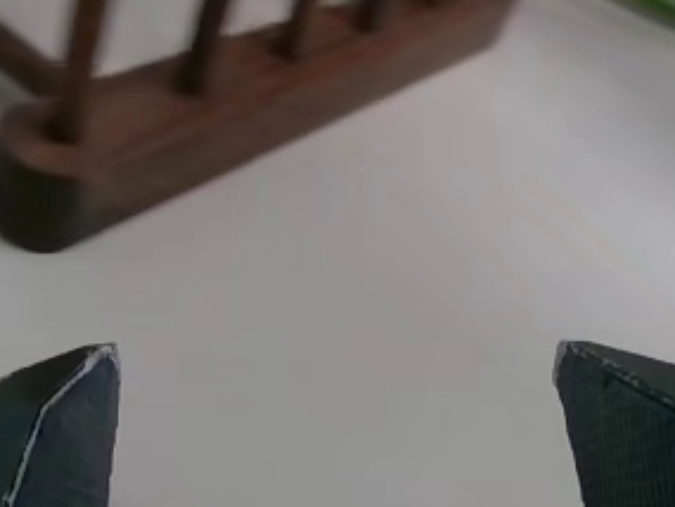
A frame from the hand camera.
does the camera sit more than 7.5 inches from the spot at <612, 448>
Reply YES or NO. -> NO
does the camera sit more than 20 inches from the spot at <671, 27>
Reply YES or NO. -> NO
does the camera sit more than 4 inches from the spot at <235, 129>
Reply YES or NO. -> YES
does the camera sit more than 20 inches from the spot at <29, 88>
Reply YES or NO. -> NO
